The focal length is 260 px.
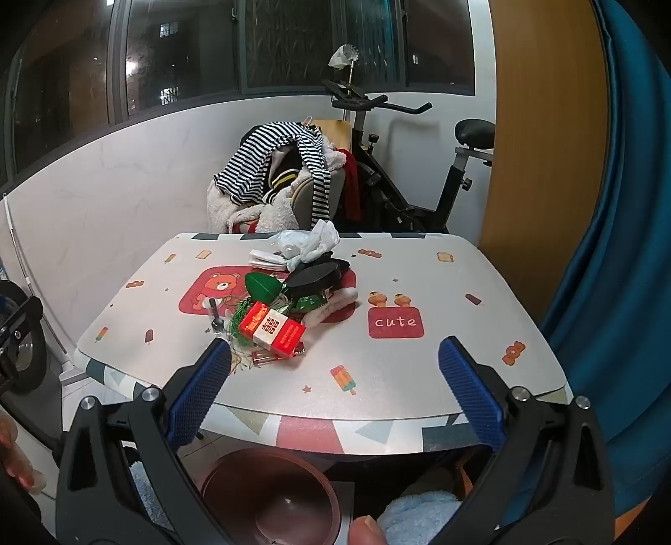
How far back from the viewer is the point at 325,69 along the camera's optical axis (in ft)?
4.812

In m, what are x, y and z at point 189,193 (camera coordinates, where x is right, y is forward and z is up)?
(-0.724, 1.093, 0.374)

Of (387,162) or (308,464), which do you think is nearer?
(308,464)

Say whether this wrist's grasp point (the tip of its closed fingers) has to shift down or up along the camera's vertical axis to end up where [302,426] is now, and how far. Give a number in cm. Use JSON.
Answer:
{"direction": "down", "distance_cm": 16.4}

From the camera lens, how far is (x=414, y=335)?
1.317 feet

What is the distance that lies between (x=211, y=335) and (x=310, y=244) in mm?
266

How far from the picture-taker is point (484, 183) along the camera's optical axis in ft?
3.454

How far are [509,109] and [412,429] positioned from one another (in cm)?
69.6

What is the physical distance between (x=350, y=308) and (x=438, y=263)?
0.256 m

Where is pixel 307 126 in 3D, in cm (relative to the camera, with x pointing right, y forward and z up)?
(-12.6, 101.9, 63.1)

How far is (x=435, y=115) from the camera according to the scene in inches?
43.18

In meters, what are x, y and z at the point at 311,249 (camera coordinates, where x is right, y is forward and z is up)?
(-0.050, 0.530, 0.039)

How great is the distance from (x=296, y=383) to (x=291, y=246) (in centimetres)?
31.7

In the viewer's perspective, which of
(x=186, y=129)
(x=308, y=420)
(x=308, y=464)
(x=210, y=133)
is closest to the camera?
(x=308, y=420)

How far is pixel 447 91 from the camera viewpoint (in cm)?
102.4

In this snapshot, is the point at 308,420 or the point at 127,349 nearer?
the point at 308,420

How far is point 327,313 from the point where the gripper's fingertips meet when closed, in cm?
31.8

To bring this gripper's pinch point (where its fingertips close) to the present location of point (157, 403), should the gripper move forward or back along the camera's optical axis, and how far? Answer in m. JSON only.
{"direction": "back", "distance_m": 0.069}

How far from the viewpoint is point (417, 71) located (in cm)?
112.9

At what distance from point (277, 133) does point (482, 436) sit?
1.098 m

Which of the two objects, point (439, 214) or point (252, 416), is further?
point (439, 214)

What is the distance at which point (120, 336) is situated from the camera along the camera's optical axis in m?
0.393

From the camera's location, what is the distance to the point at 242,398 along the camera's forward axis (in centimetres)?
31.3

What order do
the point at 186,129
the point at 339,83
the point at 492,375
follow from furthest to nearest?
1. the point at 339,83
2. the point at 186,129
3. the point at 492,375

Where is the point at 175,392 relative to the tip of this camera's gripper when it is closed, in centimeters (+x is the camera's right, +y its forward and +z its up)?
(-5.6, -6.1, -0.6)

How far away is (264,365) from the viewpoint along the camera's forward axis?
14.30 inches

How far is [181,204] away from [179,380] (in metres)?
1.286
